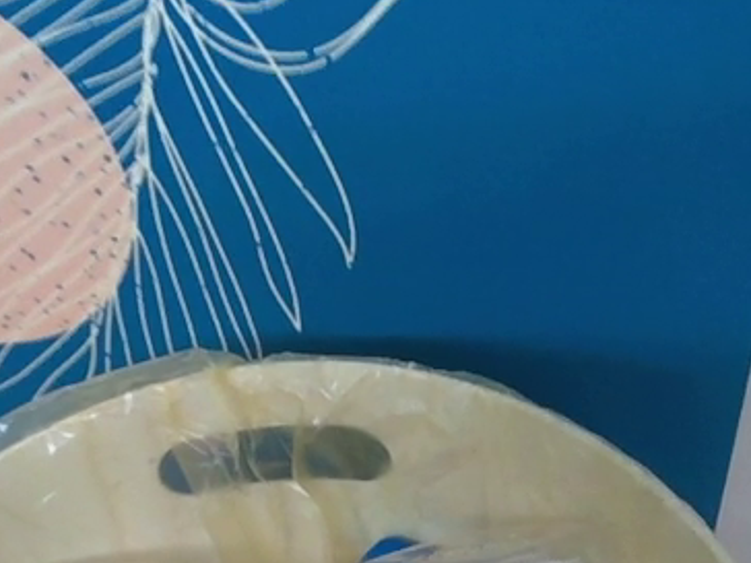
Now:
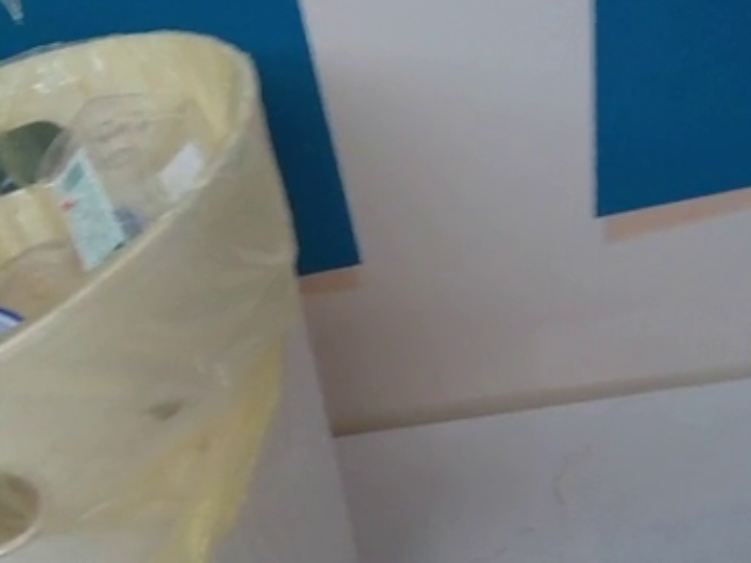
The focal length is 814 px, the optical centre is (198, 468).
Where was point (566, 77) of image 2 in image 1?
out of view
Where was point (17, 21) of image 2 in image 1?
[347, 265]
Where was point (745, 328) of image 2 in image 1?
out of view
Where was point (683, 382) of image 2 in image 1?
out of view
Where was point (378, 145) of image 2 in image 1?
out of view
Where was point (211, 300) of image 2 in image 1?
out of view
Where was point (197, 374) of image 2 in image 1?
out of view
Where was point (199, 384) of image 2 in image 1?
out of view
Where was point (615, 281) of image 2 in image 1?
out of view
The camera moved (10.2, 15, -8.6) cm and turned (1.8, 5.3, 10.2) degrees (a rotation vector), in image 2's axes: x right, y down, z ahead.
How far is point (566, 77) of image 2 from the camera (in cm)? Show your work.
Same point in image 1: out of view, so can't triangulate
Depth ≈ 38.0 cm
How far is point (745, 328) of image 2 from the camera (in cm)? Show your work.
Same point in image 1: out of view, so can't triangulate
Depth ≈ 46.3 cm
